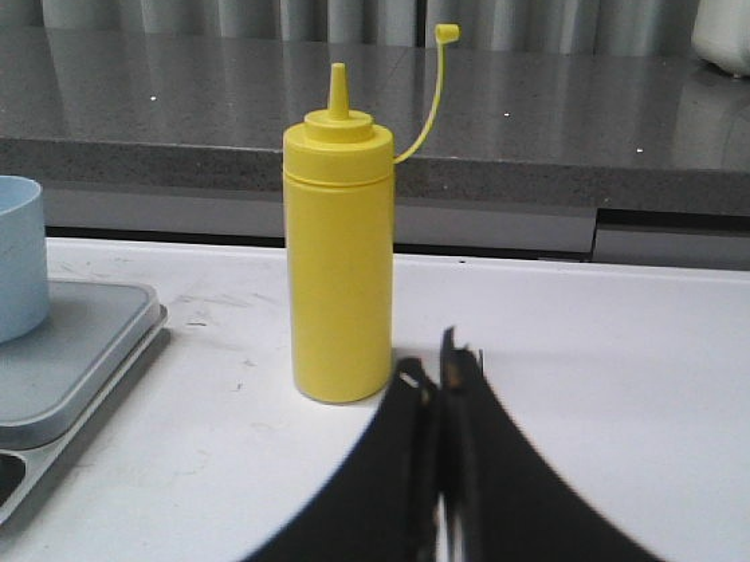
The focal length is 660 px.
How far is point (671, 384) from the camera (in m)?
0.44
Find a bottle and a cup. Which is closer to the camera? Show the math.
Bottle: at (338, 153), depth ≈ 32.6 cm
Cup: at (24, 301), depth ≈ 39.1 cm
Depths: 32.6 < 39.1
Closer to the camera: bottle
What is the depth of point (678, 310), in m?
0.53
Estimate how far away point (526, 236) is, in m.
0.60
